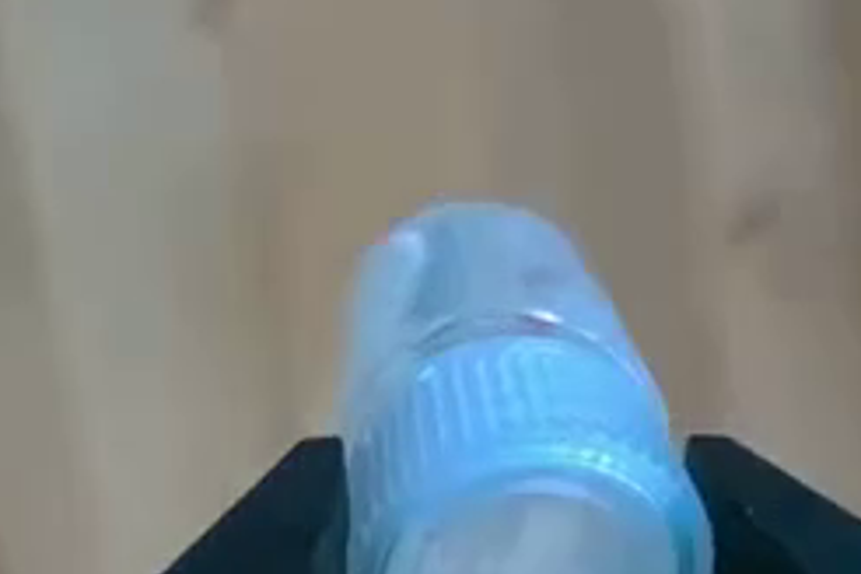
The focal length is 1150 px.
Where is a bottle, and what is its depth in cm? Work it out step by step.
Pixel: (526, 565)
Endpoints: (347, 478), (679, 462)
Size in pixels = sqrt((679 - 347)**2 + (478 - 462)**2) = 332 px
Physical size ~ 2.8 cm
Depth = focal length * physical size / size in pixels = 1150 * 2.8 / 332 = 9.7 cm
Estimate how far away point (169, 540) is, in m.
0.237
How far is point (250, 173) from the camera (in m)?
0.229
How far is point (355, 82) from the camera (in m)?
0.229
